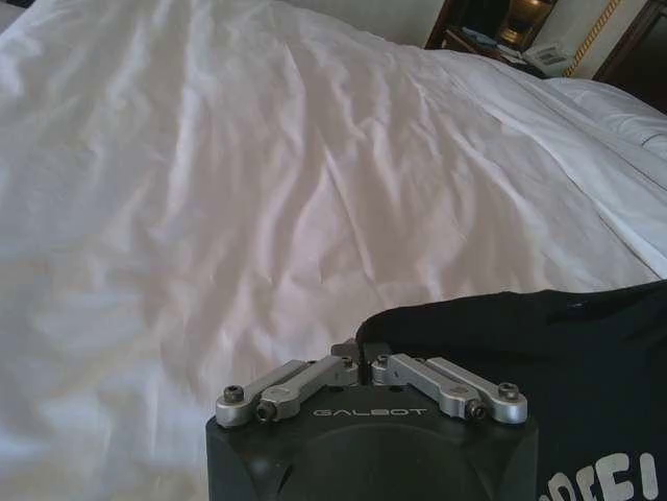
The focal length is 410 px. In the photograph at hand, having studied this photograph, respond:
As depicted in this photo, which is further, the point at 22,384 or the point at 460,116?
the point at 460,116

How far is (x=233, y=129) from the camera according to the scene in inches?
22.86

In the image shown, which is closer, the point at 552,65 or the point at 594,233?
the point at 594,233

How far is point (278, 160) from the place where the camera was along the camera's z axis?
1.853ft

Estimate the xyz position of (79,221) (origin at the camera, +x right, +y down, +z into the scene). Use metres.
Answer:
(-0.237, -0.032, 0.378)

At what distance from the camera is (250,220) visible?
46.9 cm

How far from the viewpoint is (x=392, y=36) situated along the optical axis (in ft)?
10.415

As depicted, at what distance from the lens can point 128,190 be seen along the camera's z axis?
1.419 ft

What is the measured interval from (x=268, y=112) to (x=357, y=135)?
15.8 cm

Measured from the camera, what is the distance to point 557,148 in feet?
3.061

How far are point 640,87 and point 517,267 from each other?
68.57 inches

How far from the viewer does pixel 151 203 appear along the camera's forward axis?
0.434 meters

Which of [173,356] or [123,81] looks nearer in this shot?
[173,356]

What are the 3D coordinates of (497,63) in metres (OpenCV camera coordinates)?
(0.541, -0.645, 1.361)

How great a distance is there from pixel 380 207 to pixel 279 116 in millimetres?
233

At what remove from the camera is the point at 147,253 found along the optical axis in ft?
1.267

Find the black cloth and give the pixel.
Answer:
(542, 356)

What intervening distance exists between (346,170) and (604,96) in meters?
1.465
